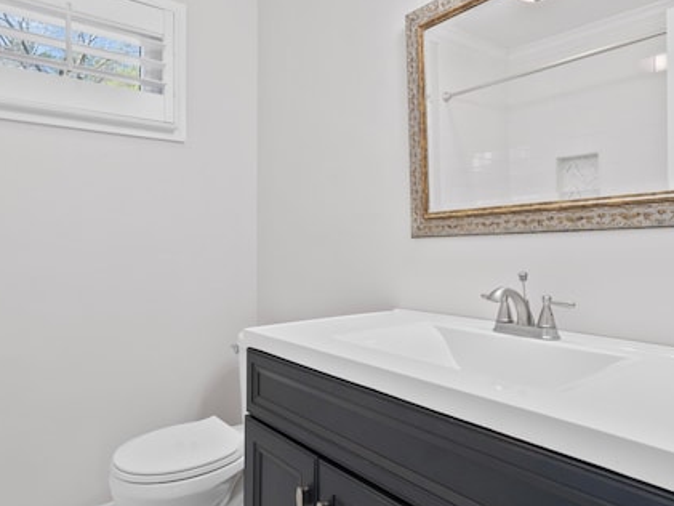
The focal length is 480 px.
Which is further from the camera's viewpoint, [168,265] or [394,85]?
[168,265]

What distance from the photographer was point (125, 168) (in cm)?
188

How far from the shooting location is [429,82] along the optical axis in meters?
1.48

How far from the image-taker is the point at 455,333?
1.24 metres

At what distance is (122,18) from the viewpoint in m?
1.85

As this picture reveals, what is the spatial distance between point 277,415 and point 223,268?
1.15 meters

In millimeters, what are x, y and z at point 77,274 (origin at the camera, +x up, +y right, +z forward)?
(-79, -964, 1773)

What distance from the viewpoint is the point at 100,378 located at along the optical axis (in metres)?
1.82

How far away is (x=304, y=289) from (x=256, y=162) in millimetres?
676

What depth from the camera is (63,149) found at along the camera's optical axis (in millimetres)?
1739

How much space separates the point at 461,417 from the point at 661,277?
619 mm

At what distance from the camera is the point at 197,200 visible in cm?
207

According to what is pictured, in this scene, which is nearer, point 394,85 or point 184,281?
point 394,85

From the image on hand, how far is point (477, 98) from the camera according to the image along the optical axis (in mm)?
1372

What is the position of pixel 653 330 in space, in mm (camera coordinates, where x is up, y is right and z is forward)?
(-165, 676, 1055)

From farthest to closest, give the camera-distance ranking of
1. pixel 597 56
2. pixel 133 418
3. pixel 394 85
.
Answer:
pixel 133 418 > pixel 394 85 > pixel 597 56

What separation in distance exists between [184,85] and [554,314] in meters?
1.66

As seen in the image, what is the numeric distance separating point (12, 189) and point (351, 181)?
1.18m

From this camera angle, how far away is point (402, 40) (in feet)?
5.15

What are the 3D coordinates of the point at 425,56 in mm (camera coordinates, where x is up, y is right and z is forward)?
(604, 269, 1490)

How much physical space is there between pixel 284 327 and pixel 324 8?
4.33 feet

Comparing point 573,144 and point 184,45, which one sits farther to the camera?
point 184,45

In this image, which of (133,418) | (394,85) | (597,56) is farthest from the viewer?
(133,418)
